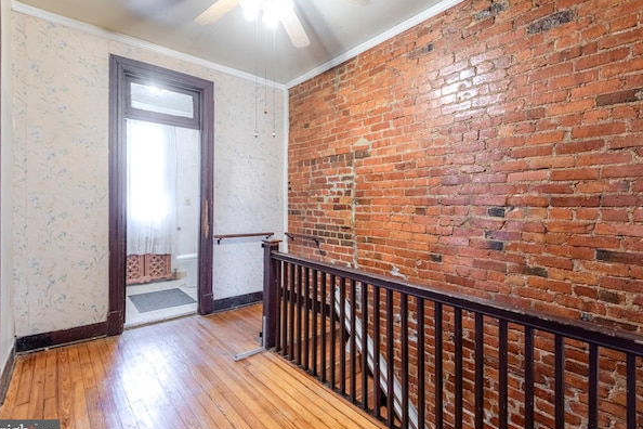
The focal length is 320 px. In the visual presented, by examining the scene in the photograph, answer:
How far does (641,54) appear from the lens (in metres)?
1.54

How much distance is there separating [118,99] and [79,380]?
7.37 ft

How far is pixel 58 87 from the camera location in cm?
263

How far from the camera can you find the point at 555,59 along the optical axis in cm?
181

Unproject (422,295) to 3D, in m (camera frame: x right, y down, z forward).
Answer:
(0.50, 0.39, 1.56)

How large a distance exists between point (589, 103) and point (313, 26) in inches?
81.4

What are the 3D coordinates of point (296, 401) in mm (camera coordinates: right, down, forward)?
(-147, 1102, 1912)

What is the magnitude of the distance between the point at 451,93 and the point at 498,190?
79cm

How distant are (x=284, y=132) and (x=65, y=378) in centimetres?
306

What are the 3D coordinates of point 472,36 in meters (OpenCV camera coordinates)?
(1.05, -1.23, 2.19)

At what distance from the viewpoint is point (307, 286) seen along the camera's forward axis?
2.25m

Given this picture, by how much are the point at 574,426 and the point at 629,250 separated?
1.04 m

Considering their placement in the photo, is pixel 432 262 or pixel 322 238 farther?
pixel 322 238

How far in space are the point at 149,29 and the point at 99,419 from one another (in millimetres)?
2897

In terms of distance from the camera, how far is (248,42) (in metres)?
3.01

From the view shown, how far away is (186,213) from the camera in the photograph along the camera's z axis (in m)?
5.18

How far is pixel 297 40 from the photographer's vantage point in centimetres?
228

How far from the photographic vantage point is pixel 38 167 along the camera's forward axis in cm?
255

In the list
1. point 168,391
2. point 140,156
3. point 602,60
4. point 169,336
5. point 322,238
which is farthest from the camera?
point 140,156

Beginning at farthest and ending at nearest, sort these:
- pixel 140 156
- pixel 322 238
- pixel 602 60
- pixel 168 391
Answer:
pixel 140 156 → pixel 322 238 → pixel 168 391 → pixel 602 60

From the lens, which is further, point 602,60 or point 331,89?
point 331,89

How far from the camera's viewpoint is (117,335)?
290 centimetres

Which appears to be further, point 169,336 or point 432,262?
point 169,336
